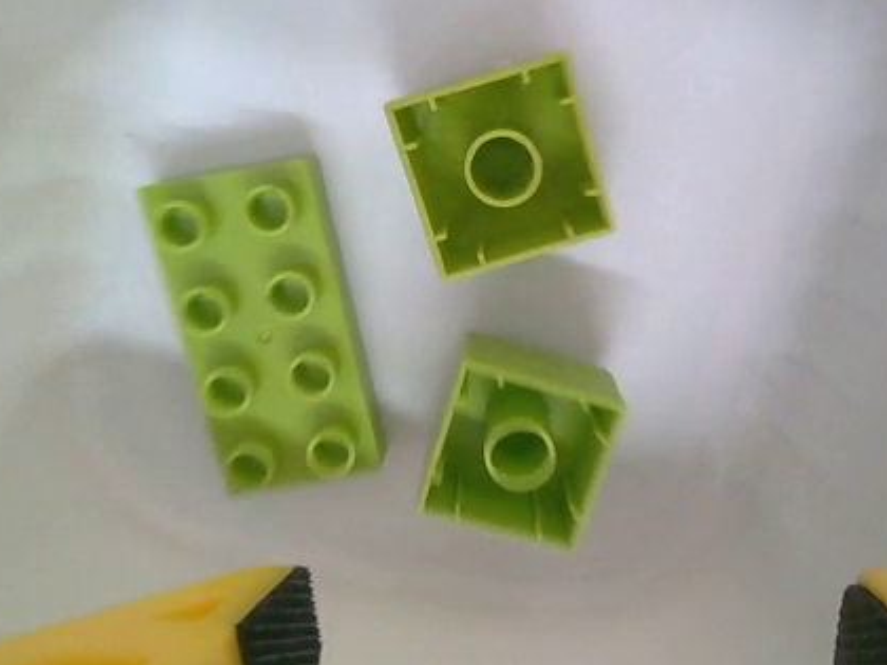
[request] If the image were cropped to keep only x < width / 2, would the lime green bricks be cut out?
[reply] no
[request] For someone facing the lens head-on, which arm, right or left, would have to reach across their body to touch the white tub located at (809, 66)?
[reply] right
